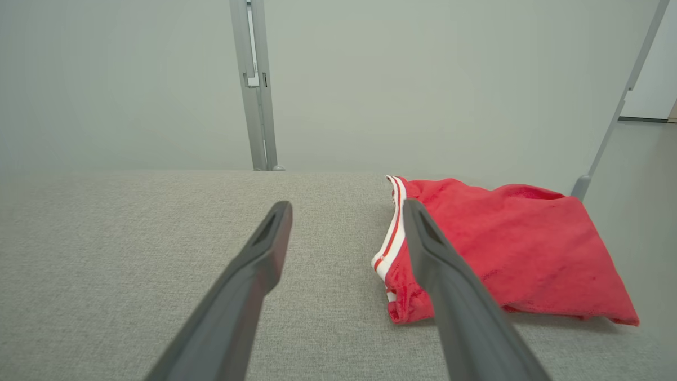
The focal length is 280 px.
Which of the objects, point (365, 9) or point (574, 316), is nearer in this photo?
point (574, 316)

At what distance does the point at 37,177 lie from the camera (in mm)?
441

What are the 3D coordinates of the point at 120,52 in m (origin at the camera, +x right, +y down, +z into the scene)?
(-0.502, -0.318, 0.605)

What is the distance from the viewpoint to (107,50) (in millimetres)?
601

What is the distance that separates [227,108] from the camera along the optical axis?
68.8 centimetres

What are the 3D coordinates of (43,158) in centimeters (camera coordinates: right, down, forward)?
(-83.2, -9.0, 73.1)

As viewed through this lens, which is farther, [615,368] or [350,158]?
[350,158]

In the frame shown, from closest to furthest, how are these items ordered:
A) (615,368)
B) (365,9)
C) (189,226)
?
1. (615,368)
2. (189,226)
3. (365,9)

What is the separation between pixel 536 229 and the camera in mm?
264

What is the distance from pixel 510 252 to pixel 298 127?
587 millimetres

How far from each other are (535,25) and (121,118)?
3.409 feet

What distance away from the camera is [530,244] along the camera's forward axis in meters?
0.25

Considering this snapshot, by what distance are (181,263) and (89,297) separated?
0.08 m

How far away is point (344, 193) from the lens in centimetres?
40.4

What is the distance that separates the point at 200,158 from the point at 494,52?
0.80 metres

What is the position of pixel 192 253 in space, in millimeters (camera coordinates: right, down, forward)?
(-156, 68, 293)

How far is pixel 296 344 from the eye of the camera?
0.22 meters

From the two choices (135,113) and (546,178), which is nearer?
(135,113)

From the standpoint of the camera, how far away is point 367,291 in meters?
0.26

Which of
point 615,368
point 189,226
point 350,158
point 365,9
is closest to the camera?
point 615,368

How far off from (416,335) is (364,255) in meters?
0.09

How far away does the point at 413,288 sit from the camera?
226mm

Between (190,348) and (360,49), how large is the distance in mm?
687
